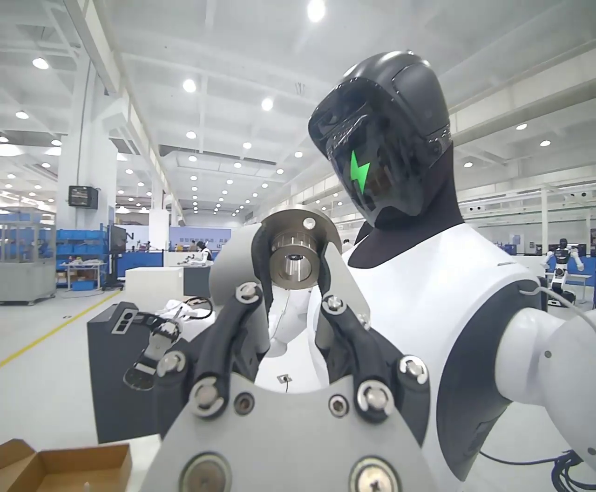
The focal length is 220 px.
Operator: distance from camera to the surface at 144,305? Give it in m. Digits only.
Robot: 1.15
Operator: What's the distance to the surface at 526,242 from the camera position? Give it in m. Digits only.
Robot: 5.99
Operator: Work out how far the surface at 115,64 is from the camera's viewpoint. Give it in m. Digits only.
Robot: 4.16
Operator: Estimate the distance between the camera and the surface at 193,283. Give it in m. Digits only.
Robot: 3.83
Operator: How far off is the surface at 517,70 from whoever took this picture? Give it in m. Digits only.
Robot: 4.06
Operator: i need the depth for the surface at 151,51
Give it in m. Digits only.
Robot: 4.06
Operator: Tell me the distance from the viewpoint to the surface at 518,321. Give it in m. Digits only.
Robot: 0.20
Operator: What's the 3D distance the surface at 144,305 to the surface at 115,64? Give it in m. Digits only.
Robot: 5.75
